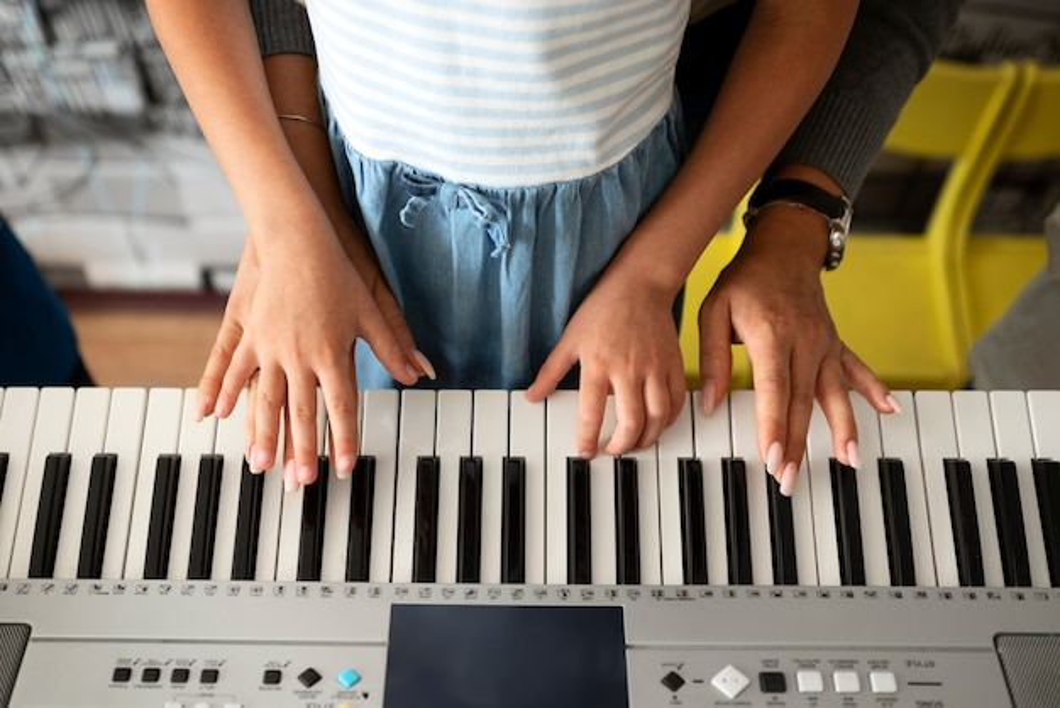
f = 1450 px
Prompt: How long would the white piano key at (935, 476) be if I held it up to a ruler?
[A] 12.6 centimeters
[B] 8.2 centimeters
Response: [A]

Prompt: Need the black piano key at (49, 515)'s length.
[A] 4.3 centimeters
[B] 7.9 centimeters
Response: [B]

